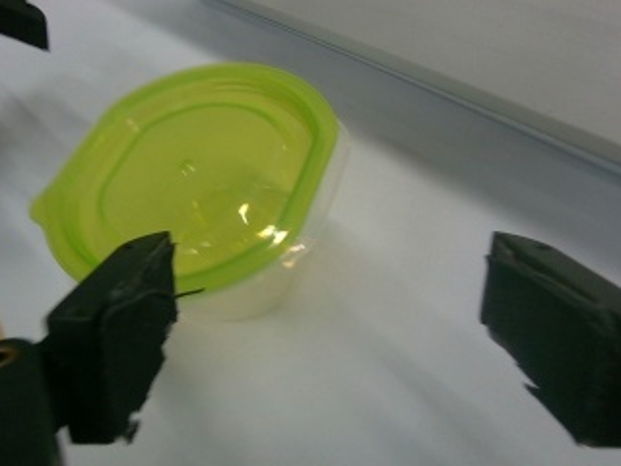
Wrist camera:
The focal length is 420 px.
[INFO] closer to viewer the spot at pixel (x=183, y=55) vs the spot at pixel (x=294, y=424): spot at pixel (x=294, y=424)
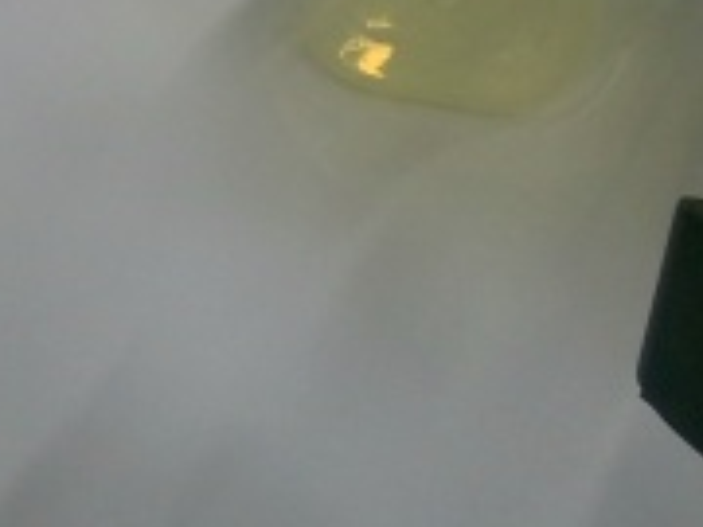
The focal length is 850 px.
[INFO] closer to viewer the spot at pixel (x=673, y=80) vs the spot at pixel (x=458, y=247): spot at pixel (x=458, y=247)
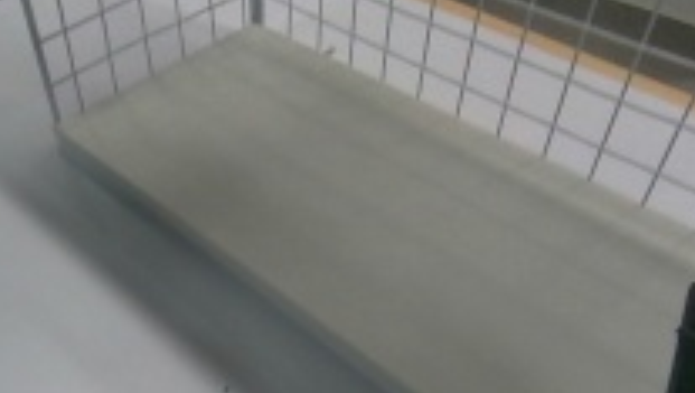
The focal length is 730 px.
[INFO] closer to viewer the spot at pixel (x=371, y=112) vs the spot at pixel (x=512, y=216): spot at pixel (x=512, y=216)
